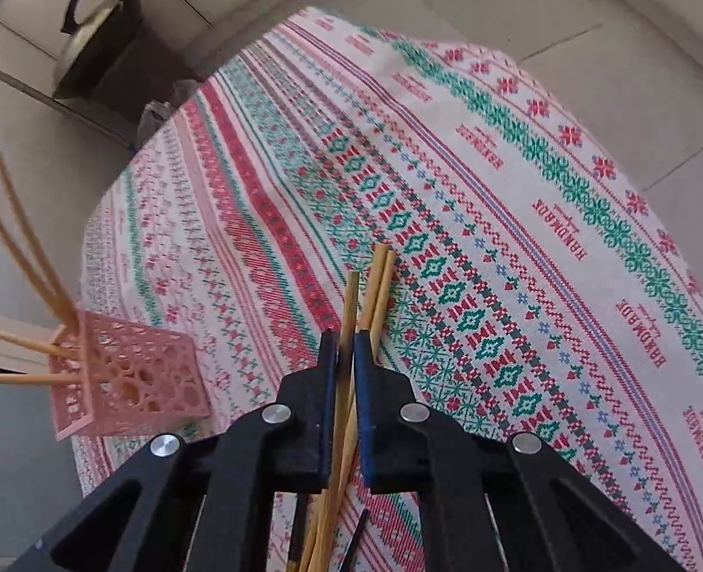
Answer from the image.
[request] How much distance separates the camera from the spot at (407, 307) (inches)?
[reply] 7.7 in
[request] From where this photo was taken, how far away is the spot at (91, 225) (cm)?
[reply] 41.3 cm
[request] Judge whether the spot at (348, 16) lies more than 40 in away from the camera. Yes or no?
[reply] No
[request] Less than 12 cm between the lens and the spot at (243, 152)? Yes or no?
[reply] No
